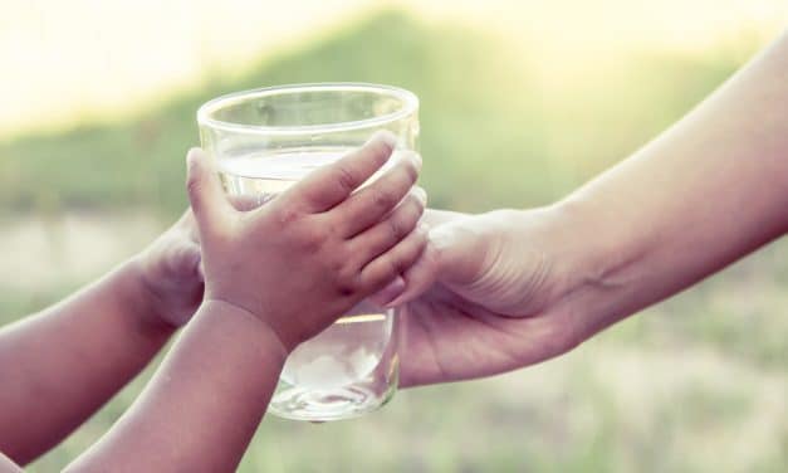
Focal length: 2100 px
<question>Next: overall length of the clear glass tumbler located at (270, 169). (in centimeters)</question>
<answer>About 13.2cm.</answer>
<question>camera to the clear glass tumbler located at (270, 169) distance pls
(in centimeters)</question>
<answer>78.6cm.</answer>
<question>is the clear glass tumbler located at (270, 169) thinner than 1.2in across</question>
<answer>no</answer>
